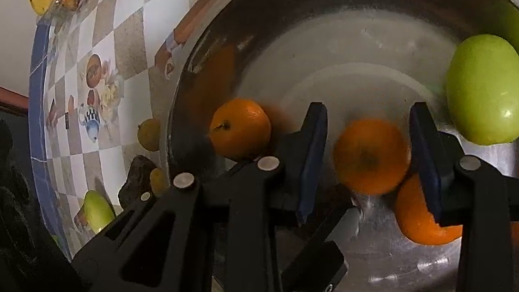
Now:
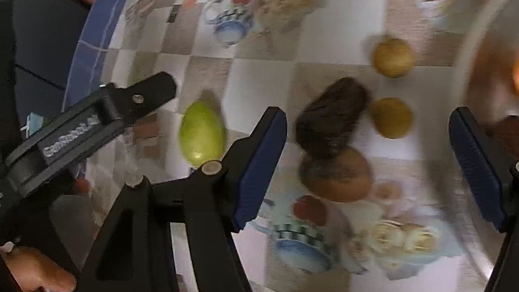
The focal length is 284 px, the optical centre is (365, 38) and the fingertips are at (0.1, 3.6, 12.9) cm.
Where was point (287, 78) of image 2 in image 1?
[121, 159]
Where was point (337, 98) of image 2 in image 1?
[130, 174]
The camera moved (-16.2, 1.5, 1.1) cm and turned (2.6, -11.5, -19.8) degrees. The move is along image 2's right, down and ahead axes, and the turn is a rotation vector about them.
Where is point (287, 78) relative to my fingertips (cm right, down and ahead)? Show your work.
Match in image 1: (121, 159)
Lens distortion: too large to triangulate
Depth by eye ≈ 20.7 cm
Right of the camera ≈ -5.9 cm
Down from the camera ≈ 3.0 cm
From the fingertips = (right, down, depth) - fingertips = (-5.9, 3.0, 20.7) - (0.1, 3.6, 12.9) = (-6.0, -0.6, 7.8) cm
Between the fingers? no
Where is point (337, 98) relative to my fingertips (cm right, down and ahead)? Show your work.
Match in image 1: (130, 174)
Lens distortion: too large to triangulate
Depth by eye ≈ 16.7 cm
Right of the camera = (x - centre x) × depth / focal length = (337 - 365) × 16.7 / 284 = -1.6 cm
Down from the camera = (y - centre y) × depth / focal length = (98 - 38) × 16.7 / 284 = 3.5 cm
From the fingertips = (right, down, depth) - fingertips = (-1.6, 3.5, 16.7) - (0.1, 3.6, 12.9) = (-1.7, -0.1, 3.8) cm
Between the fingers? no
